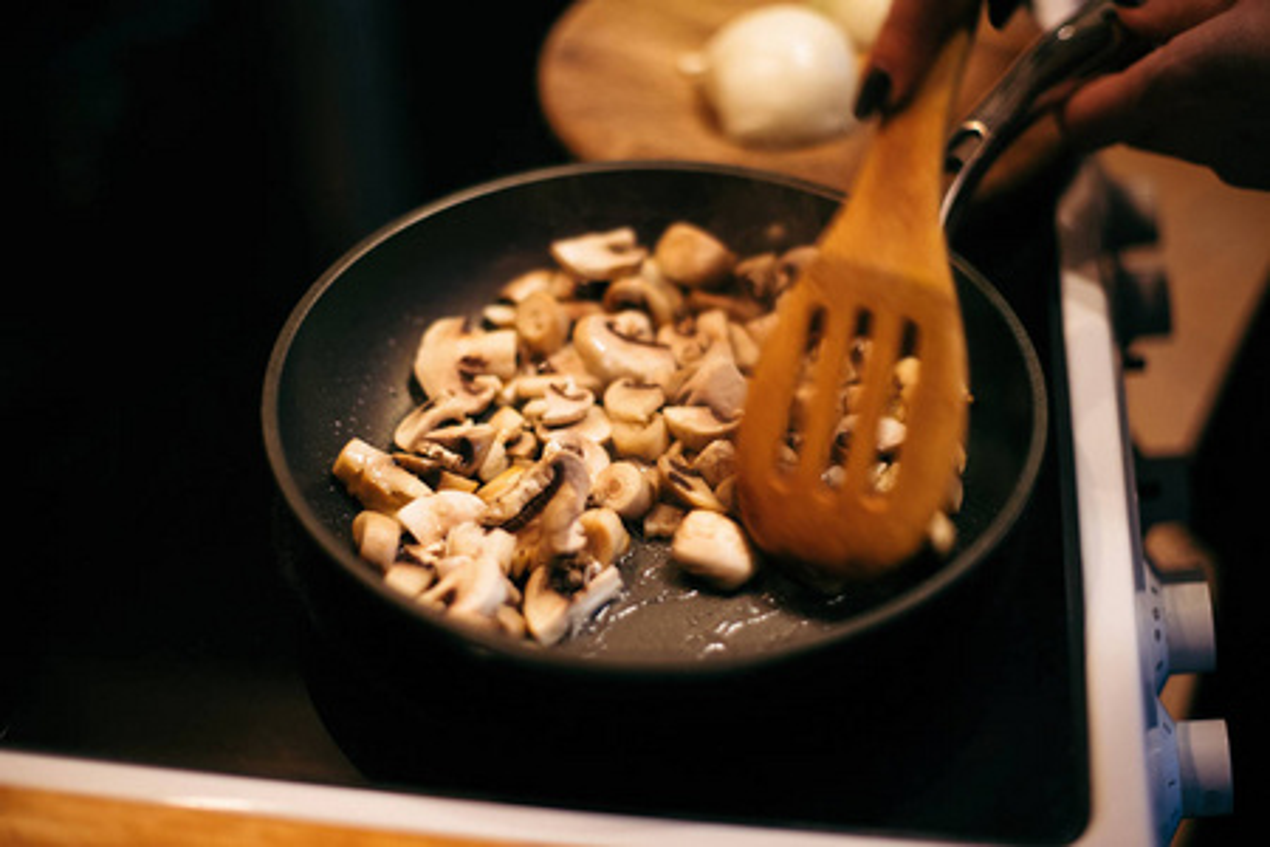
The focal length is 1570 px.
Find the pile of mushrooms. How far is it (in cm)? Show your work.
Position in the image: (571, 433)
Edge pixels: (402, 591), (802, 247)
Size in the image = √((802 − 402)² + (591 − 247)²) = 528 px
Actual size ≈ 19.2 cm
Depth = focal length × actual size / size in the image = 1570 × 19.2 / 528 = 57.1 cm
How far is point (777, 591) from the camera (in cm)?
53.0
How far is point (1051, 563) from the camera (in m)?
0.546
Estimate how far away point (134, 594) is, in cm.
54.0
